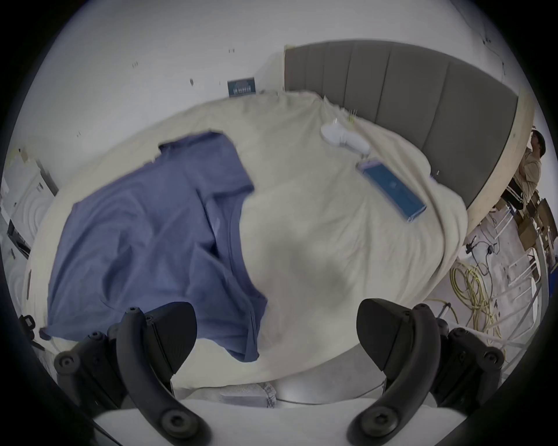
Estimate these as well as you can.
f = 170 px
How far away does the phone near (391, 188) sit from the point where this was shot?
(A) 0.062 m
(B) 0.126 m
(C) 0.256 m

C

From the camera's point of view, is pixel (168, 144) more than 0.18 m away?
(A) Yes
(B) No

A

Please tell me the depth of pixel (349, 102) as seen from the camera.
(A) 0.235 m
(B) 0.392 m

B

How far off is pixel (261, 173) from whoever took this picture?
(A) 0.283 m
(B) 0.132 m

A

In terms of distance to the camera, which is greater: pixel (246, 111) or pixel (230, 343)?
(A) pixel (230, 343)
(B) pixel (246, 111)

B

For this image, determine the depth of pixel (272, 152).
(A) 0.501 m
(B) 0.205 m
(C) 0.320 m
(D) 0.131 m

C

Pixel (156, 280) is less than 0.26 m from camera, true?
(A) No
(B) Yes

B

